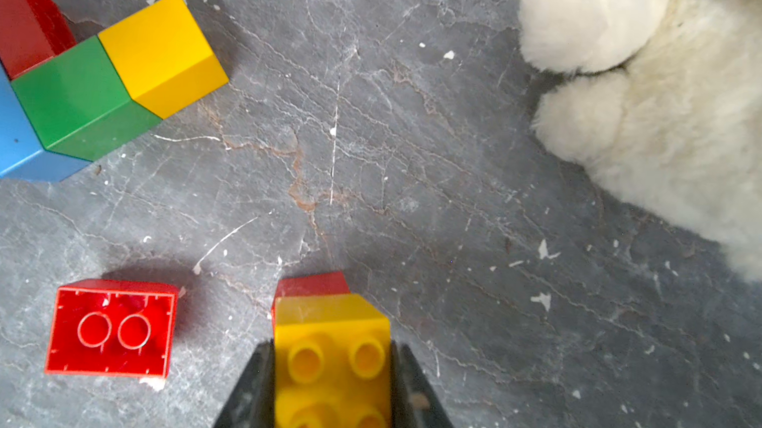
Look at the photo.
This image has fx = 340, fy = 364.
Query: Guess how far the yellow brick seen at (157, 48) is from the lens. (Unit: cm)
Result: 14.4 centimetres
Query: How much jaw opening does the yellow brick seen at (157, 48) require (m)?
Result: 0.038 metres
